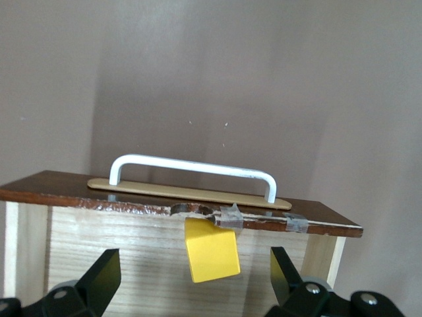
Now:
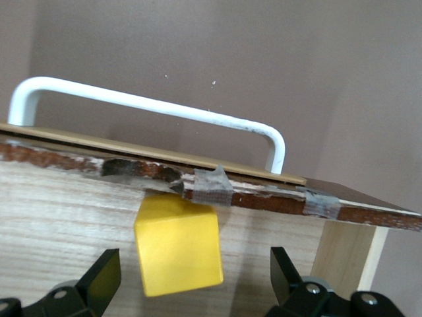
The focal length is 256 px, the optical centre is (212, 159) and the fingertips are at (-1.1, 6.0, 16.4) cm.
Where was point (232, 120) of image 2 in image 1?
[241, 172]
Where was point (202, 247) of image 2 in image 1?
[226, 252]
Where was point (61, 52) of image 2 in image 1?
[114, 111]
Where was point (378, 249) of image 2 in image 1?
[340, 249]
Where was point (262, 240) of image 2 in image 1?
[266, 244]
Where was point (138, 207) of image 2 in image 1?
[182, 226]
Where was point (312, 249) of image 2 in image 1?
[302, 248]
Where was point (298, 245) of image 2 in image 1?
[292, 246]
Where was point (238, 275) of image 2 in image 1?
[250, 268]
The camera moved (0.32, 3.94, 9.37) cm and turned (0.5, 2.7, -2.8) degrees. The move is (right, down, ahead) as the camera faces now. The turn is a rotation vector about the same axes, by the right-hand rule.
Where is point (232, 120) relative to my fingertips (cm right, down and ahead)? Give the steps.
Match in image 1: (241, 172)
Lens distortion: small
With the camera's turn undone = (241, 172) rotated by (-0.5, -2.7, 2.8) degrees = (228, 175)
Parallax in y = 175 - 120 = 55 px
Pixels from centre = 175 - 159 = 16 px
Depth = (focal length * move down - pixels from centre * move ahead) / parallax = (256 * 3.94 - 16 * 9.37) / 55 = (1008.64 - 149.92) / 55 = 858.72 / 55 = 15.6 cm
Right of the camera = (x - centre x) * depth / focal length = (232 - 212) * 15.6 / 256 = 1.2 cm
Down from the camera = (y - centre y) * depth / focal length = (120 - 159) * 15.6 / 256 = -2.4 cm
From the fingertips = (right, down, depth) - fingertips = (1.2, -2.4, 15.6) - (-1.1, 6.0, 16.4) = (2.3, -8.4, -0.8) cm
Between the fingers? no
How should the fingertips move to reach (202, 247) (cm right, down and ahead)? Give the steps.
Match in image 1: (226, 252)
Lens distortion: small
With the camera's turn undone = (226, 252) rotated by (-0.5, -2.7, 2.8) degrees = (209, 255)
Parallax in y = 255 - 247 = 8 px, too small to triangulate
Depth: about 14.2 cm
Right of the camera = (x - centre x) * depth / focal length = (202 - 212) * 14.2 / 256 = -0.6 cm
Down from the camera = (y - centre y) * depth / focal length = (247 - 159) * 14.2 / 256 = 4.9 cm
From the fingertips = (right, down, depth) - fingertips = (-0.6, 4.9, 14.2) - (-1.1, 6.0, 16.4) = (0.5, -1.1, -2.2) cm
Between the fingers? maybe
